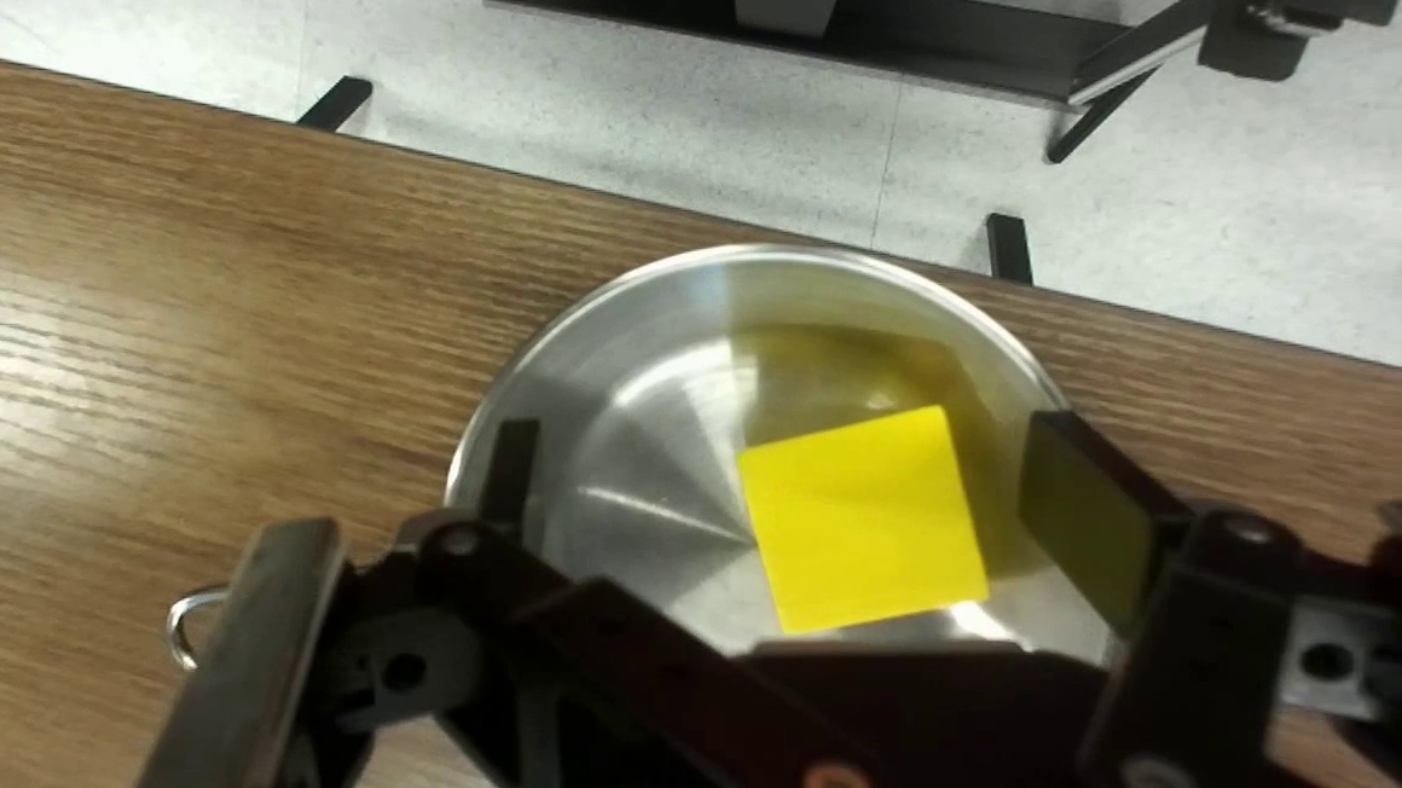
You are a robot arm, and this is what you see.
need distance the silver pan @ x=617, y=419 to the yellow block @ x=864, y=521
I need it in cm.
5.8 centimeters
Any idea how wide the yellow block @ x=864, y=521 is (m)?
0.041 meters
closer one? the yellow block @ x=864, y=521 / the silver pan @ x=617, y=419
The yellow block
